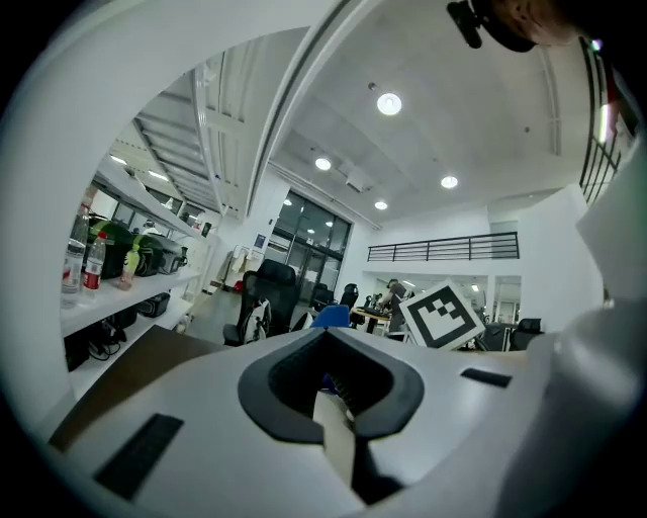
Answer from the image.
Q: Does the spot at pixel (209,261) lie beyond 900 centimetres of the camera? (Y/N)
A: N
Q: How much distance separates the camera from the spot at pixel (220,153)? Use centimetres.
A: 208.3 centimetres
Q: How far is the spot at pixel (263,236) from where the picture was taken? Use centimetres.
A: 519.9 centimetres
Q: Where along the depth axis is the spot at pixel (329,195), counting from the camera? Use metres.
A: 6.285 metres
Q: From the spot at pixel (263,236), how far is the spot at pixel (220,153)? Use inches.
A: 130.9 inches
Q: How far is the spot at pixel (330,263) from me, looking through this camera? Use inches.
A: 266.8 inches
